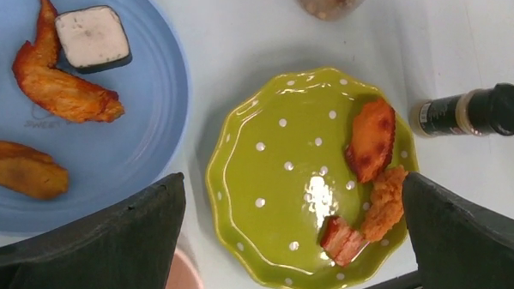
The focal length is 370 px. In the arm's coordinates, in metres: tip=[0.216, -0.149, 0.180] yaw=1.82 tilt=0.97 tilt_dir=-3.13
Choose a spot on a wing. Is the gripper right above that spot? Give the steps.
Wing: pixel (60, 86)
Where the gripper would land: (231, 171)
Error right in the picture ≈ -0.122 m
Error up in the picture ≈ 0.061 m
Picture right, in the arm's axes = (cos(yaw), sin(yaw)) = (cos(1.82), sin(1.82)) = (-0.247, 0.969)
Picture up, in the arm's axes = (-sin(yaw), cos(yaw)) = (-0.969, -0.247)
Move = error right * picture right + error up * picture up = -0.122 * (-0.247, 0.969) + 0.061 * (-0.969, -0.247) = (-0.029, -0.133) m
Target = tip + move = (0.216, -0.149) + (-0.029, -0.133) = (0.187, -0.282) m
Distance to move = sqrt((-0.029)^2 + (-0.133)^2) = 0.136 m
Lined up (within 0.02 m)? 0.136 >= 0.02, so no
